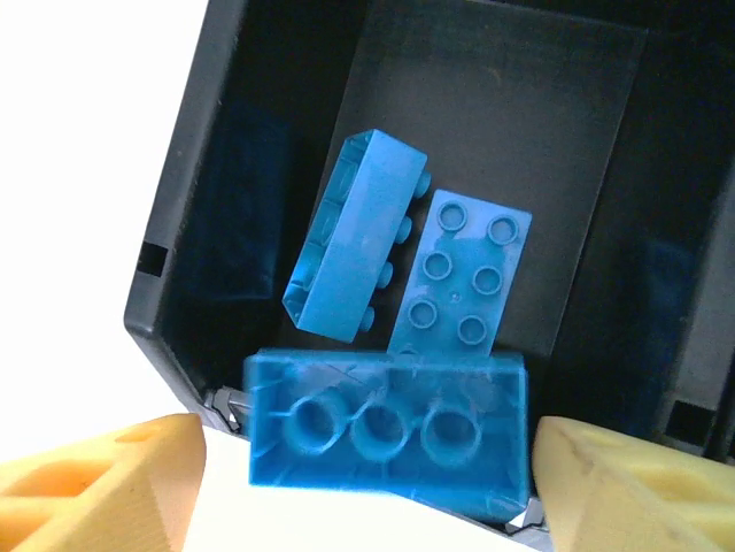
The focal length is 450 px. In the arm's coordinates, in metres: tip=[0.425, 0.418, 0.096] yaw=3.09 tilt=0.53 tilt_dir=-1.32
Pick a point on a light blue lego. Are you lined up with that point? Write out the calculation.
Light blue lego: pixel (391, 431)
Spot straight below the gripper: (371, 437)
Error right in the image ~ 0.005 m
Error up in the image ~ 0.003 m
Image right, in the arm's axes = (cos(yaw), sin(yaw)) = (cos(3.09), sin(3.09)) = (-0.999, 0.052)
Image up, in the arm's axes = (-sin(yaw), cos(yaw)) = (-0.052, -0.999)
Move = error right * image right + error up * image up = 0.005 * (-0.999, 0.052) + 0.003 * (-0.052, -0.999) = (-0.005, -0.003) m
Target = tip + move = (0.425, 0.418) + (-0.005, -0.003) = (0.420, 0.415) m
Distance to move = sqrt((-0.005)**2 + (-0.003)**2) = 0.006 m
Lined up (within 0.02 m)? 0.006 < 0.02, so yes
